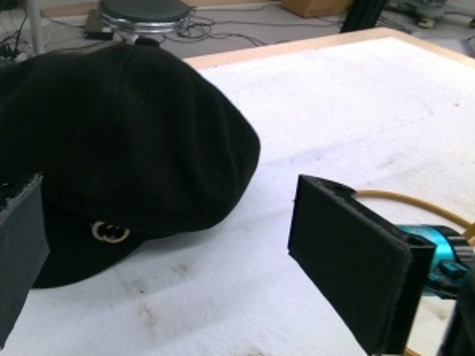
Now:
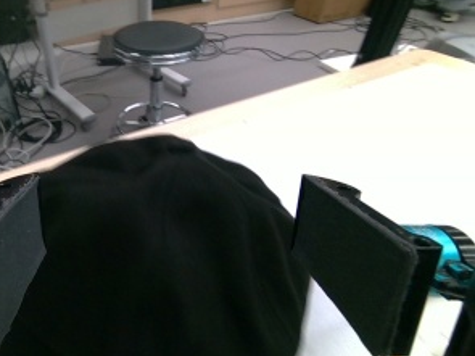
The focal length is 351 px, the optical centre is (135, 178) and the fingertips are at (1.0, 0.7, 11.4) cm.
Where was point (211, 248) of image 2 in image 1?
[161, 112]
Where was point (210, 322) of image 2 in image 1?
[154, 166]
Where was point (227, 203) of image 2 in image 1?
[179, 79]
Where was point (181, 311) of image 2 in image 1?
[129, 151]
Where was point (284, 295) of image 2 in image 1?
[223, 160]
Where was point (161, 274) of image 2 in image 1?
[115, 121]
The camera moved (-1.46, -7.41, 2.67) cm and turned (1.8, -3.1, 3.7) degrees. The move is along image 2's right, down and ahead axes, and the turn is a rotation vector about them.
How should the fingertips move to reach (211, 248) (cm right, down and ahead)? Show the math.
Same point in image 1: (161, 112)
Lens distortion: small
Without the rotation = (161, 112) rotated by (-1.8, 3.1, -3.7) degrees = (176, 121)
Parallax in y = 121 - 248 = -127 px
Pixels from centre = 121 - 178 = -57 px
Depth = (focal length × move down - pixels from centre × move ahead) / parallax = (351 × (-7.41) - (-57) × 2.67) / (-127) = (-2600.91 - (-152.19)) / (-127) = -2448.72 / (-127) = 19.3 cm
Right of the camera = (x - centre x) × depth / focal length = (211 - 135) × 19.3 / 351 = 4.2 cm
Down from the camera = (y - centre y) × depth / focal length = (248 - 178) × 19.3 / 351 = 3.8 cm
Offset = (right, down, depth) - fingertips = (4.2, 3.8, 19.3) - (1.0, 0.7, 11.4) = (3.2, 3.1, 7.9) cm
Between the fingers? no
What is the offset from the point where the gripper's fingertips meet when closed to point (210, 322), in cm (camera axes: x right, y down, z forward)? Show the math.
Same point in image 1: (154, 166)
Lens distortion: small
Without the rotation = (154, 166) rotated by (-1.8, 3.1, -3.7) degrees = (173, 175)
Parallax in y = 175 - 322 = -147 px
Pixels from centre = 175 - 178 = -3 px
Depth = (focal length × move down - pixels from centre × move ahead) / parallax = (351 × (-7.41) - (-3) × 2.67) / (-147) = (-2600.91 - (-8.01)) / (-147) = -2592.9 / (-147) = 17.6 cm
Right of the camera = (x - centre x) × depth / focal length = (210 - 135) × 17.6 / 351 = 3.8 cm
Down from the camera = (y - centre y) × depth / focal length = (322 - 178) × 17.6 / 351 = 7.2 cm
Offset = (right, down, depth) - fingertips = (3.8, 7.2, 17.6) - (1.0, 0.7, 11.4) = (2.8, 6.5, 6.2) cm
Between the fingers? no
